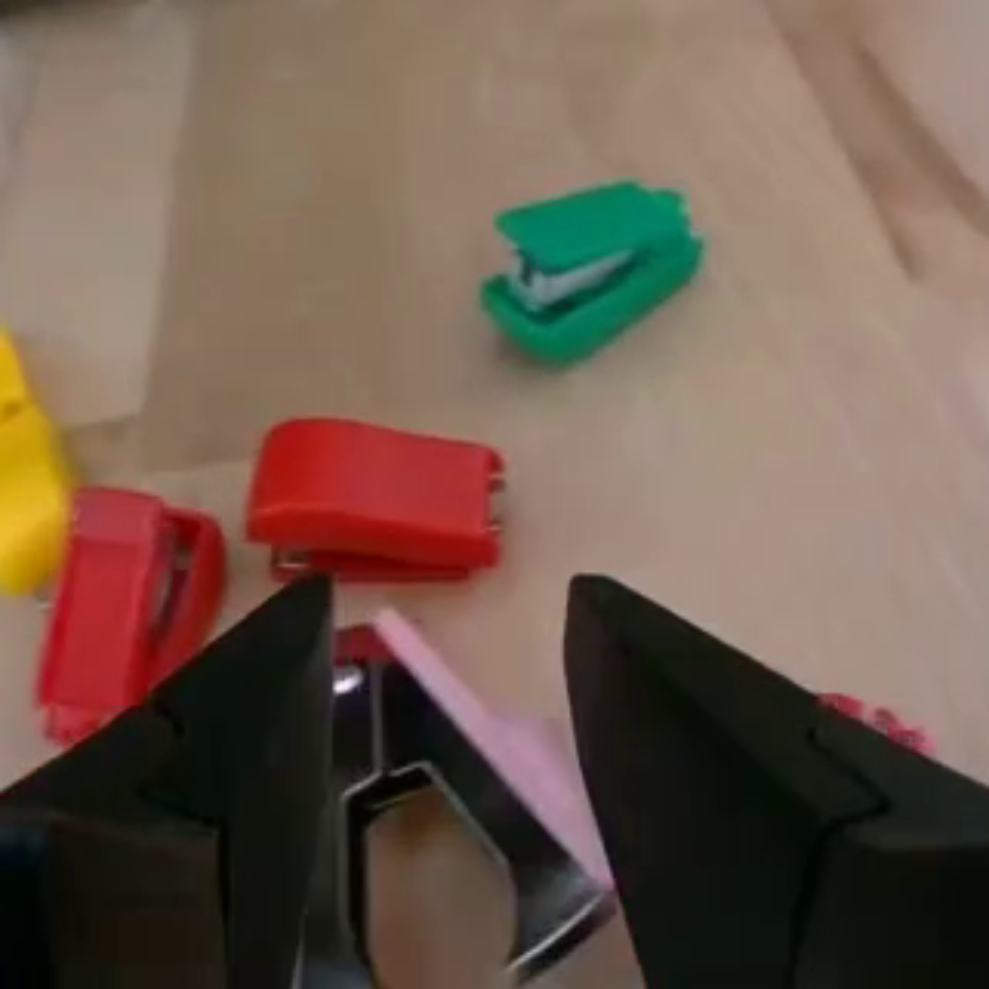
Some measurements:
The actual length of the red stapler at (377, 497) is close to four centimetres.
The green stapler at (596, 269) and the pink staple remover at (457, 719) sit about eight centimetres from each other.
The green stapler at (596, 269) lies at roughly seventeen centimetres from the camera.
